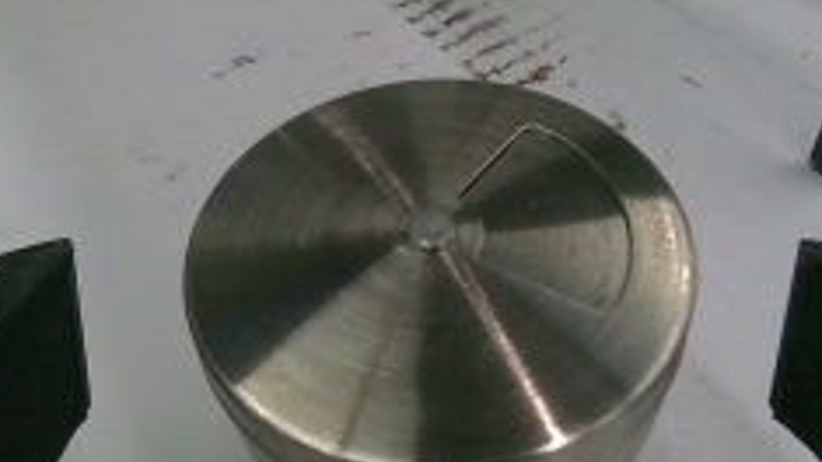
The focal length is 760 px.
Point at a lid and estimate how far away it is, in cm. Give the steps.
Pixel: (442, 246)
Opposite edges: (187, 308), (690, 308)
Size in the image = 690 - 187 = 503 px
True size: about 4.5 cm
Depth = focal length * true size / size in the image = 760 * 4.5 / 503 = 6.8 cm
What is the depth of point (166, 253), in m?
0.215
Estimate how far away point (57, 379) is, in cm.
8.7
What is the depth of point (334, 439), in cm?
6.1
